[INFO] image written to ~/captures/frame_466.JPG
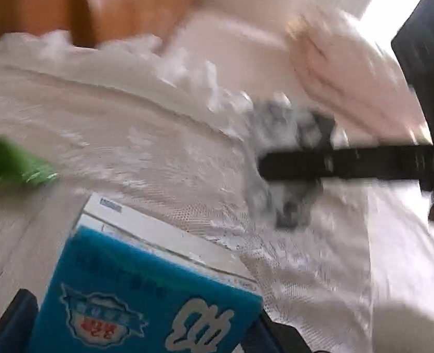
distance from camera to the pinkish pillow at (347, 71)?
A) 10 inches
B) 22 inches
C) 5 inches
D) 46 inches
D)
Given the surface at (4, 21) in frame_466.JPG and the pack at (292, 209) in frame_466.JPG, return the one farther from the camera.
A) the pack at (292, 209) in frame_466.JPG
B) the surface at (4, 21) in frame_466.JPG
B)
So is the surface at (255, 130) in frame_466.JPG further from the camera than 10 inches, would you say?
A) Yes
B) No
B)
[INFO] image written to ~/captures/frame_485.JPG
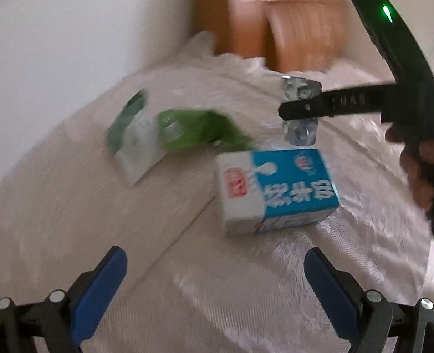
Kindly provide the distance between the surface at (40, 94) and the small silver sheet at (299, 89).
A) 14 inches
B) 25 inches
A)
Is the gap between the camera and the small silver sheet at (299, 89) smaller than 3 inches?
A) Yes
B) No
B)
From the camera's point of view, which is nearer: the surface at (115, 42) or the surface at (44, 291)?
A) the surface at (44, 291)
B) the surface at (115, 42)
A)
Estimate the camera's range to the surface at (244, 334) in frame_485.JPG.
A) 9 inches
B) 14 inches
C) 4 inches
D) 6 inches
D)
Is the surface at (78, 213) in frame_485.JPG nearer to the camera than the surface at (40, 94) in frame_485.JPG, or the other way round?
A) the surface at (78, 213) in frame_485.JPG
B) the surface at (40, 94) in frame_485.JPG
A)
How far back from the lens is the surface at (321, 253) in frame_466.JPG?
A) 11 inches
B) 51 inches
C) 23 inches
A)
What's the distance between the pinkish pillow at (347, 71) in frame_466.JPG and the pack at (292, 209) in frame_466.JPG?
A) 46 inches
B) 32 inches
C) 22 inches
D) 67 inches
A)
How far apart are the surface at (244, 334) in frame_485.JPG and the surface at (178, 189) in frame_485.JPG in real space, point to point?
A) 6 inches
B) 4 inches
A)
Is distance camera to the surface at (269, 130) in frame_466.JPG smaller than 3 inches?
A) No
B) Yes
A)
